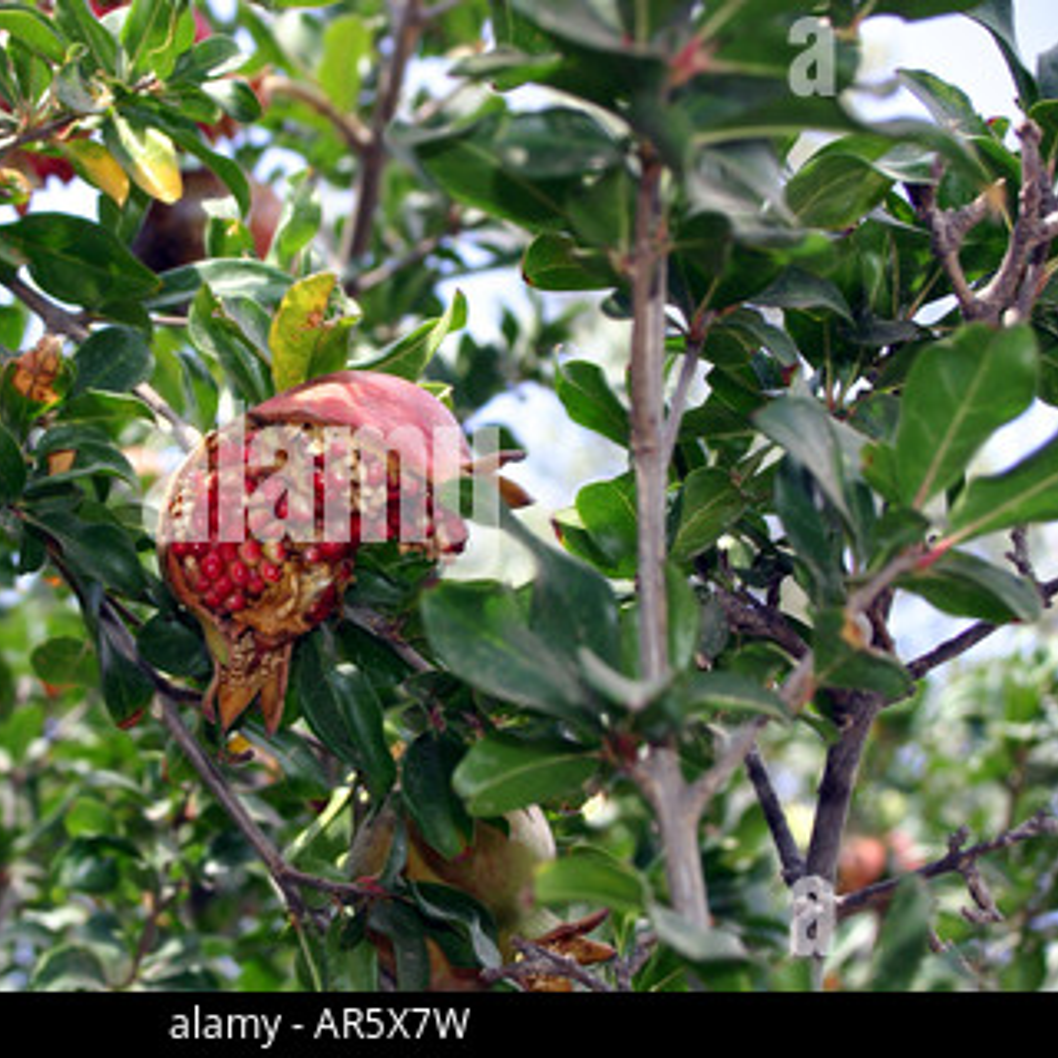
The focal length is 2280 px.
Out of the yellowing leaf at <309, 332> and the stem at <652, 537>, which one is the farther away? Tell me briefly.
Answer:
The yellowing leaf, I'd say.
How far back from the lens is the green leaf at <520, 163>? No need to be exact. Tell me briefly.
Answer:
Depth: 531 mm.
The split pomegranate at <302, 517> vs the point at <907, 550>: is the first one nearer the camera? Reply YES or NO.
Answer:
NO.
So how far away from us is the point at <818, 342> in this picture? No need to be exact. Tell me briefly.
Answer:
The depth is 675 mm.
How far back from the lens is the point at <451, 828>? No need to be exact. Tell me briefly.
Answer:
It's 623 mm away.
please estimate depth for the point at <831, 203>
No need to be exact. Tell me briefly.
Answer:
Somewhere near 608 mm.
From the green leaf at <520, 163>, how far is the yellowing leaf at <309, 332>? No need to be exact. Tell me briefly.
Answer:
Looks like 137 mm.
